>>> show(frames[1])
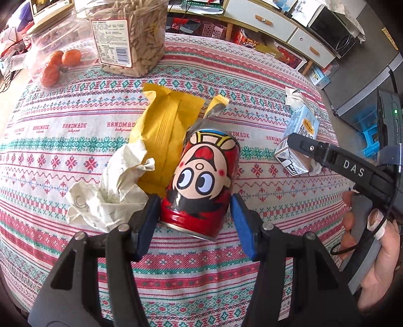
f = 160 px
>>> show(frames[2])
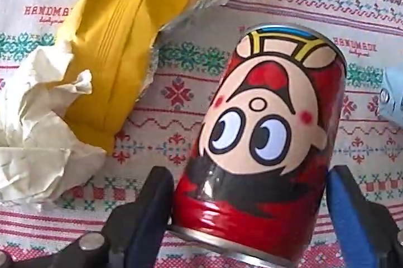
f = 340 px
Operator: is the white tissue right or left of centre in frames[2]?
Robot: left
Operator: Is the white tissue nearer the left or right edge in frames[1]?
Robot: left
